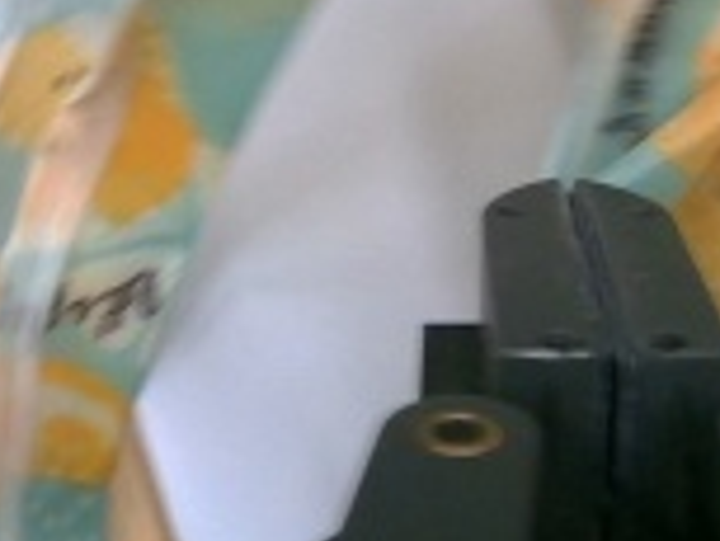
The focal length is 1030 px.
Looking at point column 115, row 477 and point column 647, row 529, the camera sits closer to point column 647, row 529.
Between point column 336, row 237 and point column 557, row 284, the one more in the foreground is point column 557, row 284.
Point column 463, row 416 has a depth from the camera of 7.3 centimetres.
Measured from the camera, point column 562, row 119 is 13.8 centimetres away.
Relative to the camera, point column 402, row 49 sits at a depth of 15.8 centimetres.
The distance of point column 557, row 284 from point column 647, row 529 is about 2.1 centimetres.
